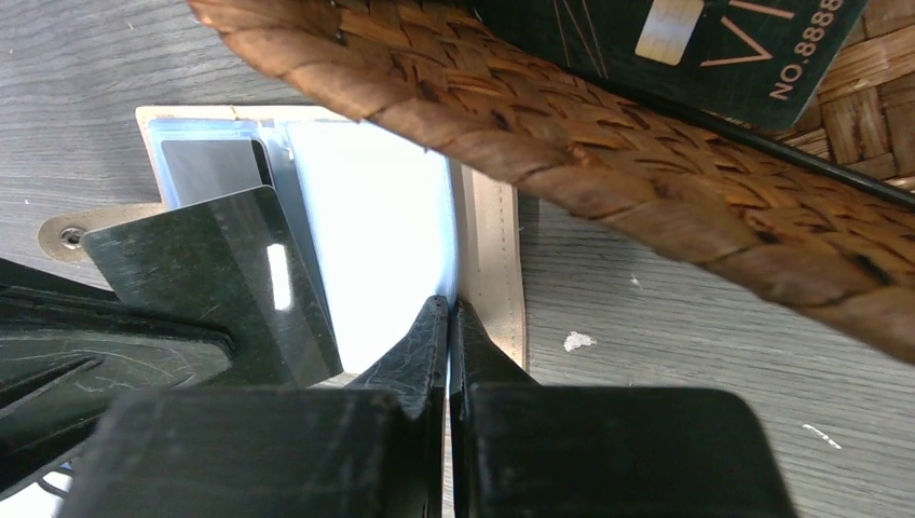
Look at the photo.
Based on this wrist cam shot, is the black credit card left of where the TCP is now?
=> No
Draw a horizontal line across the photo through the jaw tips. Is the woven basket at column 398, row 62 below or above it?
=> Above
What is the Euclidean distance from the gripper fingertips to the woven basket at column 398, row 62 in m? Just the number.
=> 0.102
